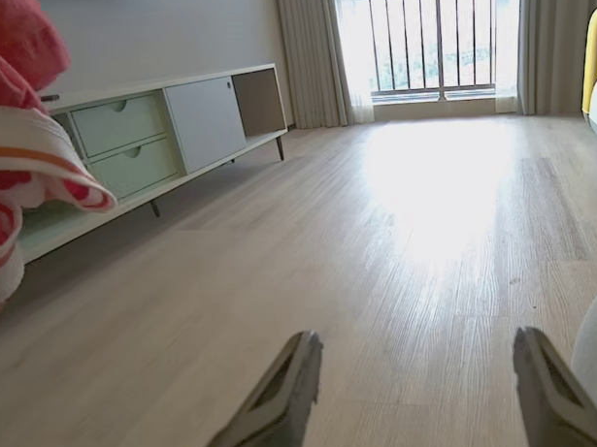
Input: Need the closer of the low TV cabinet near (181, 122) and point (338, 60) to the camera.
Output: low TV cabinet near (181, 122)
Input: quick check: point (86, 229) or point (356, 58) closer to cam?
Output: point (86, 229)
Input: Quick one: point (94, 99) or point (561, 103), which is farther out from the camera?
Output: point (561, 103)
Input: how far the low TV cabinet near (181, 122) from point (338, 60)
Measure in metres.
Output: 1.80
